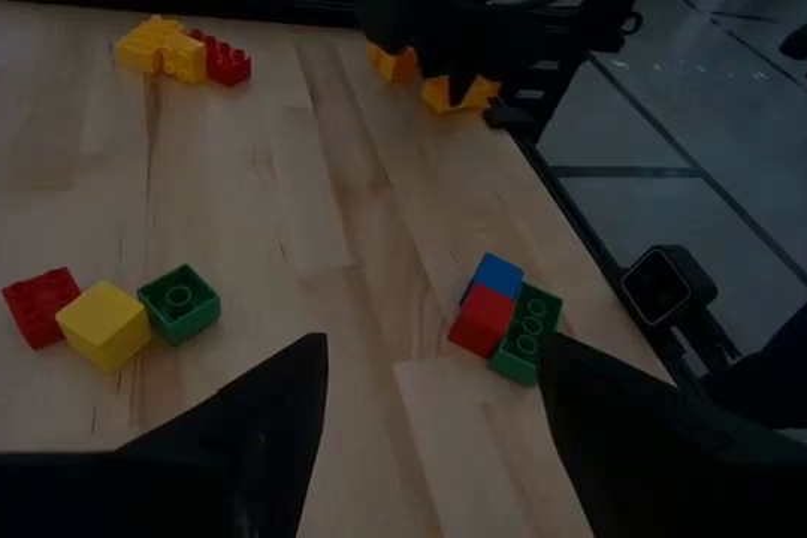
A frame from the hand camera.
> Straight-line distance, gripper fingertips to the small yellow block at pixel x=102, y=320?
20.6 centimetres
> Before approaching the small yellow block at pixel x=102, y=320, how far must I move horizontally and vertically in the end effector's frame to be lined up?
left: 15.7 centimetres; down: 5.0 centimetres
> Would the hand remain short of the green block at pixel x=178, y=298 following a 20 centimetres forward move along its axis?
no
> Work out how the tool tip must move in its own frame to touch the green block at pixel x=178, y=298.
left: 13.3 centimetres; down: 5.2 centimetres; forward: 15.6 centimetres
